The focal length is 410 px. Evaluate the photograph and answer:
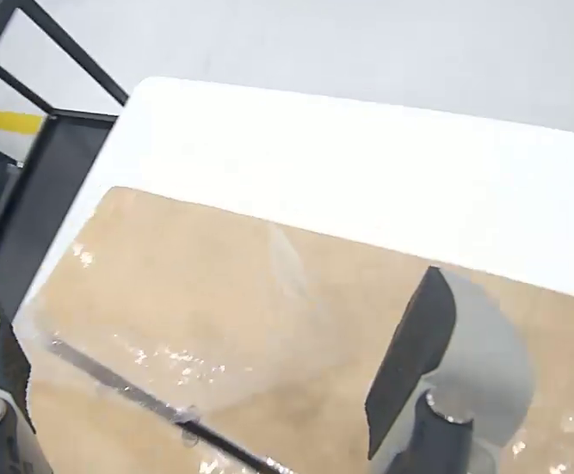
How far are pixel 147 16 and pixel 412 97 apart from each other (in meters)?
1.183

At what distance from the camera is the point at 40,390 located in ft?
0.864

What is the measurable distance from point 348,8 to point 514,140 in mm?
1146

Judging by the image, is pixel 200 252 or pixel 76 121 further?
pixel 76 121

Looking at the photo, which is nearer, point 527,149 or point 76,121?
point 527,149

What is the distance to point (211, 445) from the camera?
8.39 inches

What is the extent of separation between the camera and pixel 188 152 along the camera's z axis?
0.514 m

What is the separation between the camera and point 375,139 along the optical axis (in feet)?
1.407

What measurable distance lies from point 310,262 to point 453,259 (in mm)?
181

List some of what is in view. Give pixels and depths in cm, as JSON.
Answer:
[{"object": "box", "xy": [290, 335], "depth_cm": 22.1}]

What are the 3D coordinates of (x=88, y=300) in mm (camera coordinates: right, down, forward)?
(-139, 46, 273)

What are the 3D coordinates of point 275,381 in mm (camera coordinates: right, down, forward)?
(-7, 76, 214)

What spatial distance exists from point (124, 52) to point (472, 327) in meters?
1.882

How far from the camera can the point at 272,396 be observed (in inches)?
8.31

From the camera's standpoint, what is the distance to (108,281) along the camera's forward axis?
27.2 cm

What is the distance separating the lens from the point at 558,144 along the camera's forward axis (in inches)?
14.45

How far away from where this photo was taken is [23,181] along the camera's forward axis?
0.927m

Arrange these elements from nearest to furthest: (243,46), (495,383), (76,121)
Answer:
(495,383) → (76,121) → (243,46)
